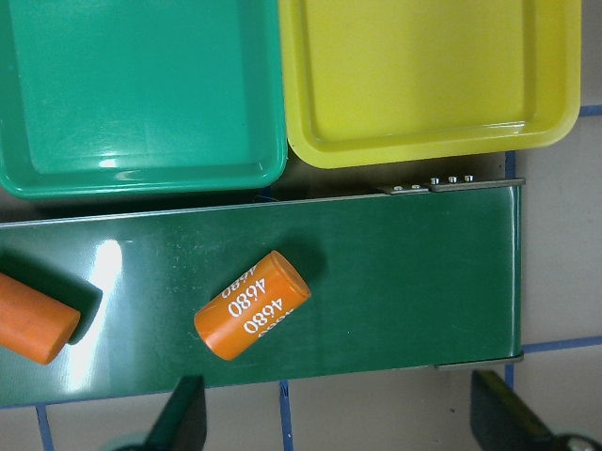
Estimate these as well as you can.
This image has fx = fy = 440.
depth reading for the orange cylinder @ [270, 290] (centimeters)	32.7
the orange cylinder @ [270, 290] offset from gripper (L/R) (centimeters; count right as positive)	-3.7
